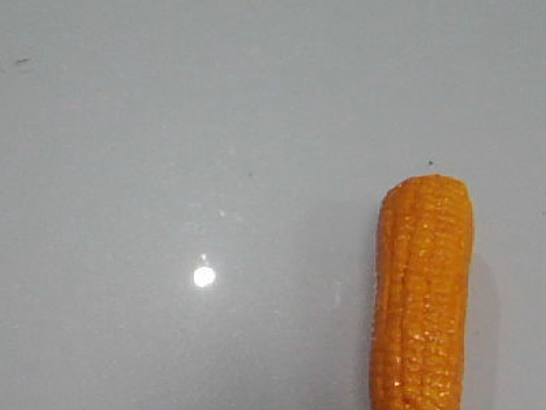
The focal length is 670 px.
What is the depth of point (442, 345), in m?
0.273
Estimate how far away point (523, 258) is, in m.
0.332
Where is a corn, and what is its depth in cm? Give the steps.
Pixel: (426, 219)
Edge pixels: (375, 305), (465, 310)
Span in pixels = sqrt((465 - 375)^2 + (310 - 305)^2) = 90 px
Real span ≈ 3.7 cm
Distance from the camera = focal length * real span / span in pixels = 670 * 3.7 / 90 = 27.5 cm
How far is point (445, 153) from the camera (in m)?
0.370
